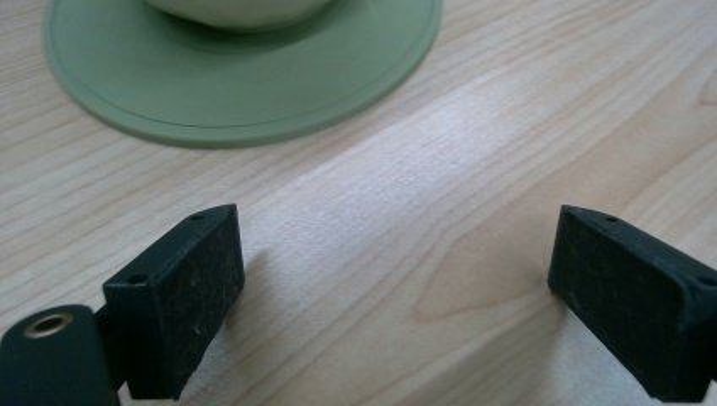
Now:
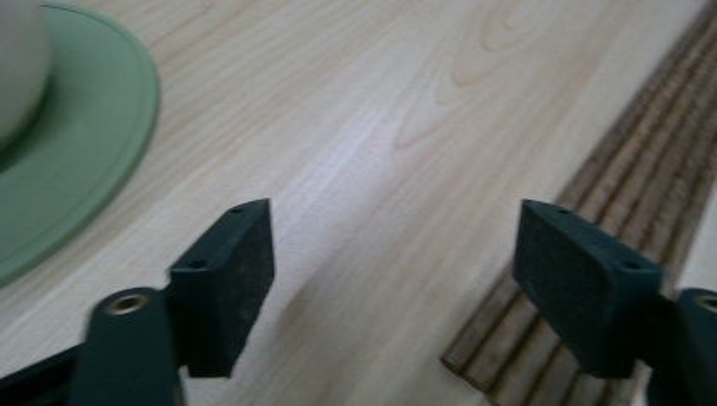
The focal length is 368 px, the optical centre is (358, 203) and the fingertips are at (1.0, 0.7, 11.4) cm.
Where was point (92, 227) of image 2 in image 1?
[382, 104]
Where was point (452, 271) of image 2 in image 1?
out of view
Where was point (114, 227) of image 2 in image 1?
[404, 108]
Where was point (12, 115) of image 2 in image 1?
out of view
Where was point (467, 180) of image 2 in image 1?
out of view
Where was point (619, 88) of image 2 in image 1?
out of view
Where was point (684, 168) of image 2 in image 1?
out of view
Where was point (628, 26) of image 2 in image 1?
out of view
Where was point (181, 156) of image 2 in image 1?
[466, 60]
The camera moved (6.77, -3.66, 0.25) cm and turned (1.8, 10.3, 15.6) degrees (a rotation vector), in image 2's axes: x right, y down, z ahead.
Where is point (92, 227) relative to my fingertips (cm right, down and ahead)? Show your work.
In image 1: (382, 104)
Lens distortion: small
With the camera's turn undone = (382, 104) rotated by (-1.8, -10.3, -15.6) degrees = (290, 121)
Parallax in x = 290 - 92 = 198 px
Pixels from centre = 290 - 358 = -68 px
Depth = (focal length * move right - pixels from centre * move ahead) / parallax = (368 * 6.77 - (-68) * 0.25) / 198 = (2491.36 - (-17)) / 198 = 2508.36 / 198 = 12.7 cm
Right of the camera = (x - centre x) * depth / focal length = (92 - 358) * 12.7 / 368 = -9.2 cm
Down from the camera = (y - centre y) * depth / focal length = (227 - 203) * 12.7 / 368 = 0.8 cm
From the fingertips = (right, down, depth) - fingertips = (-9.2, 0.8, 12.7) - (1.0, 0.7, 11.4) = (-10.2, 0.1, 1.3) cm
Would the fingertips close on that exact spot? no
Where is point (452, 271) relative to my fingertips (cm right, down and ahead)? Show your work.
In image 1: out of view, so can't triangulate
Depth ~ 12.0 cm
Right of the camera = (x - centre x) * depth / focal length = (452 - 358) * 12.0 / 368 = 3.1 cm
Down from the camera = (y - centre y) * depth / focal length = (271 - 203) * 12.0 / 368 = 2.2 cm
From the fingertips = (right, down, depth) - fingertips = (3.1, 2.2, 12.0) - (1.0, 0.7, 11.4) = (2.1, 1.5, 0.6) cm
Would the fingertips close on that exact spot? maybe
